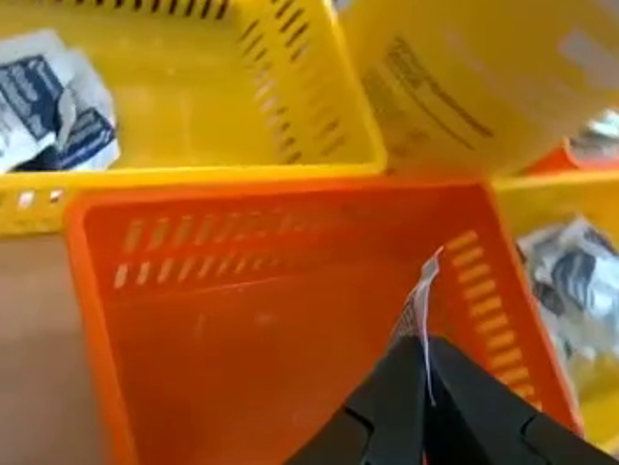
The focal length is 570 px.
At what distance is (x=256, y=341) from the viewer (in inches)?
8.24

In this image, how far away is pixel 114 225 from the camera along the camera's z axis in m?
0.156

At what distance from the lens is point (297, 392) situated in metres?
0.208

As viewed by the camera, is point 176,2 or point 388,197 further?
point 176,2

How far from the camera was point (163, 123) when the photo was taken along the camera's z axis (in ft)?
0.751

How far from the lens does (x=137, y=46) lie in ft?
0.770

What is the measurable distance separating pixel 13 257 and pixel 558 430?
0.176 m

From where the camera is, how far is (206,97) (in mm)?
242

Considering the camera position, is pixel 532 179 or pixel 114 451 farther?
pixel 532 179

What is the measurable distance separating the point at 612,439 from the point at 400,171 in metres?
0.131

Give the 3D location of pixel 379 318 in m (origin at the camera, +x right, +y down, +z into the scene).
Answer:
(0.030, 0.036, 0.237)

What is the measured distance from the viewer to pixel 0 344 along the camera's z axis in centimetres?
17.6

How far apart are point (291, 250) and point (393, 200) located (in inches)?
1.62

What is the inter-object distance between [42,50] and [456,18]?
0.143 m

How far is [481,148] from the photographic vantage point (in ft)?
0.670

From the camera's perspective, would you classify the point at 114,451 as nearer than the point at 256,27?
Yes

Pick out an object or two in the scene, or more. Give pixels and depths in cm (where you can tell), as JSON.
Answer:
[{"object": "sachet", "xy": [423, 297]}, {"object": "orange basket", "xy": [290, 336], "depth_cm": 21.6}]

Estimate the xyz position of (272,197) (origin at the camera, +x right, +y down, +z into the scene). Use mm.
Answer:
(-11, -10, 173)
